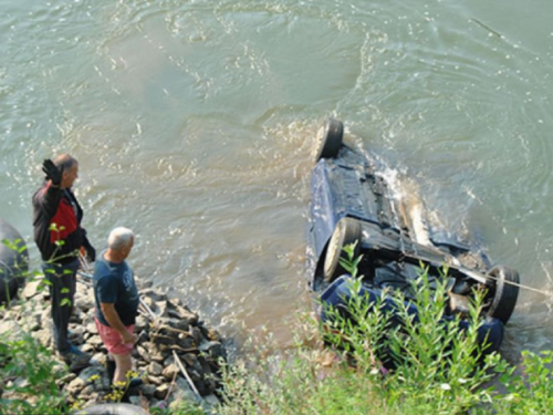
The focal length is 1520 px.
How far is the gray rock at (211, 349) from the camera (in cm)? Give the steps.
Edges: (198, 349), (224, 349)
Physical size ≈ 26.9 cm
Size in the image = 224 - 198 = 26 px
Depth = focal length × physical size / size in the image = 1520 × 26.9 / 26 = 1572.6 cm
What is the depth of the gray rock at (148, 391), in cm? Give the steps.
Edges: (140, 389), (156, 389)
Physical size ≈ 14.2 cm
Size in the image = 156 - 140 = 16 px
Depth = focal length × physical size / size in the image = 1520 × 14.2 / 16 = 1349.0 cm
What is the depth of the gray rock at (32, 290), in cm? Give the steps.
Edges: (22, 291), (40, 291)
Physical size ≈ 18.4 cm
Size in the image = 40 - 22 = 18 px
Depth = focal length × physical size / size in the image = 1520 × 18.4 / 18 = 1553.8 cm
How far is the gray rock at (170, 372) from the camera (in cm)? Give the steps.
Edges: (164, 377), (177, 364)
Physical size ≈ 16.3 cm
Size in the image = √((177 - 164)² + (377 - 364)²) = 18 px
Depth = focal length × physical size / size in the image = 1520 × 16.3 / 18 = 1376.4 cm
